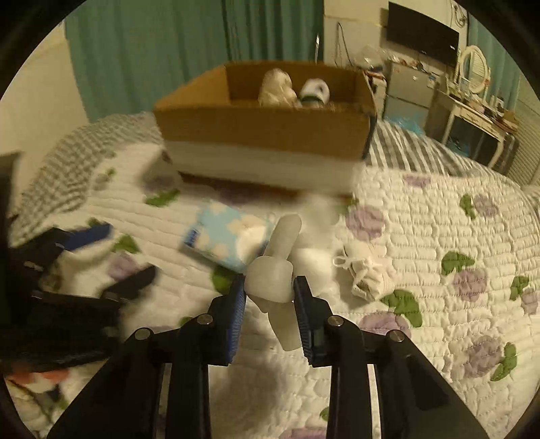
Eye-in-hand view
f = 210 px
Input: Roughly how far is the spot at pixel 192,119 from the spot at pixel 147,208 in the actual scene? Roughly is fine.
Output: 0.13 m.
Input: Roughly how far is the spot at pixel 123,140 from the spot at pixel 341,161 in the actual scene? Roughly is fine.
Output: 0.46 m.
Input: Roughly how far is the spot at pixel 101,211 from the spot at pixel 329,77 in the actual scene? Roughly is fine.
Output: 0.39 m.
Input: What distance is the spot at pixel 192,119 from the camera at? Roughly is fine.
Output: 0.16 m.
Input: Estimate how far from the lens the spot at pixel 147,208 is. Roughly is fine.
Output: 0.22 m.
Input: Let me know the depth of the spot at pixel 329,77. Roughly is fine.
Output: 0.24 m.
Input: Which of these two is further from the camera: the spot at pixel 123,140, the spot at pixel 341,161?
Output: The spot at pixel 123,140.
